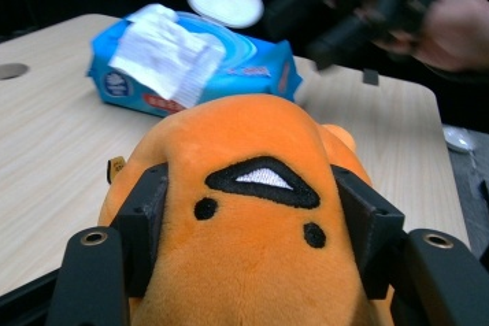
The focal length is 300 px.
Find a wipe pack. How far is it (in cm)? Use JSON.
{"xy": [173, 63], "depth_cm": 27.6}
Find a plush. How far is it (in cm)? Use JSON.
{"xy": [256, 270], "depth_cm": 7.1}
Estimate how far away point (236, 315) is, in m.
0.066
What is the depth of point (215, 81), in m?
0.268
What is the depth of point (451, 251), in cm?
6.3
